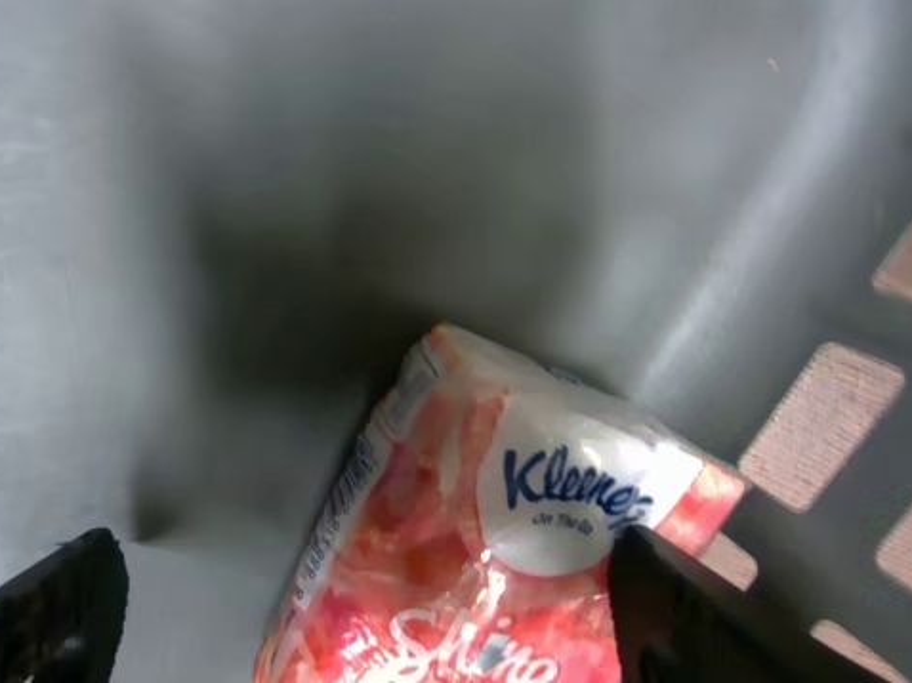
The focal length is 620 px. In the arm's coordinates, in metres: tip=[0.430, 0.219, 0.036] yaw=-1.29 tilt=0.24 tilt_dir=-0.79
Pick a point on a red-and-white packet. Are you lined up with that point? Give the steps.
Red-and-white packet: pixel (512, 464)
Spot straight below the gripper: (366, 561)
Gap right in the picture ≈ 0.018 m
Gap up in the picture ≈ 0.020 m
Picture right, in the arm's axes = (cos(yaw), sin(yaw)) = (cos(-1.29), sin(-1.29)) = (0.277, -0.961)
Picture up, in the arm's axes = (-sin(yaw), cos(yaw)) = (0.961, 0.277)
Move = gap right · picture right + gap up · picture up = 0.018 · (0.277, -0.961) + 0.020 · (0.961, 0.277) = (0.024, -0.012) m
Goal = tip + move = (0.430, 0.219) + (0.024, -0.012) = (0.454, 0.207) m
Distance to move = √(0.024² + (-0.012)²) = 0.027 m
Lined up (within 0.02 m)? 0.027 ≥ 0.02, so no
